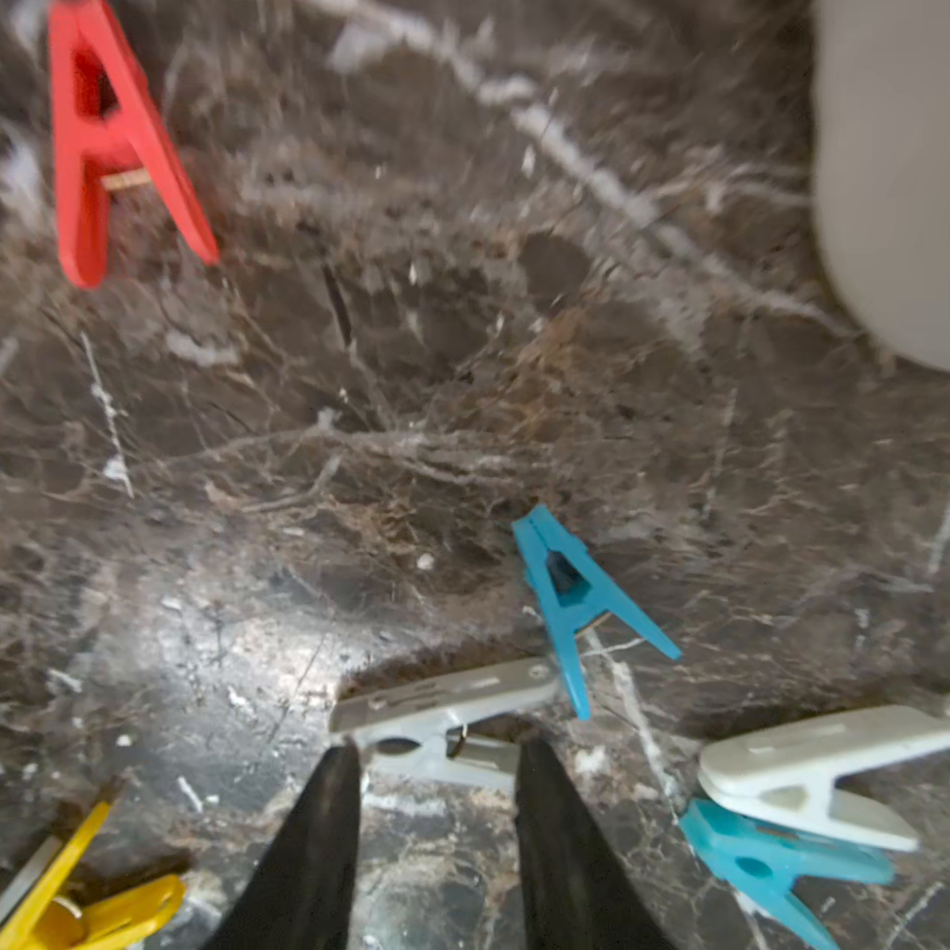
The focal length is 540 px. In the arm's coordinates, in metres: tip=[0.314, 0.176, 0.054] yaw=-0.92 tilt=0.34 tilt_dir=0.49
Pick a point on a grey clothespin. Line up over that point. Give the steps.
Grey clothespin: at (443, 714)
Spot straight below the gripper: (429, 669)
Error right in the image ≈ 0.003 m
Error up in the image ≈ -0.006 m
Image right, in the arm's axes = (cos(yaw), sin(yaw)) = (cos(-0.92), sin(-0.92)) = (0.606, -0.796)
Image up, in the arm's axes = (-sin(yaw), cos(yaw)) = (0.796, 0.606)
Move = error right × image right + error up × image up = 0.003 × (0.606, -0.796) + (-0.006) × (0.796, 0.606) = (-0.003, -0.006) m
Target = tip + move = (0.314, 0.176) + (-0.003, -0.006) = (0.311, 0.170) m
Length of the move = √((-0.003)² + (-0.006)²) = 0.007 m
Lined up before moving (within 0.02 m)? 0.007 < 0.02, so yes
